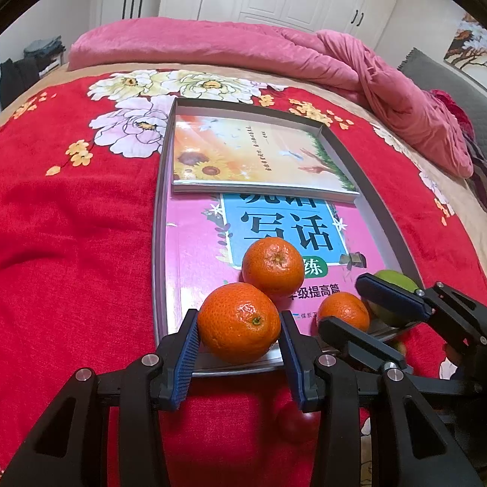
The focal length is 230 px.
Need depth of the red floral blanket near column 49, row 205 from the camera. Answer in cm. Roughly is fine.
15 centimetres
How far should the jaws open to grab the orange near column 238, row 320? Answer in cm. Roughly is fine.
4 centimetres
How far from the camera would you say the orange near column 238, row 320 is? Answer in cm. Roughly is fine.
9 centimetres
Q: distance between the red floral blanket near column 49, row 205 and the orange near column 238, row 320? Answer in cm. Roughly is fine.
19 centimetres
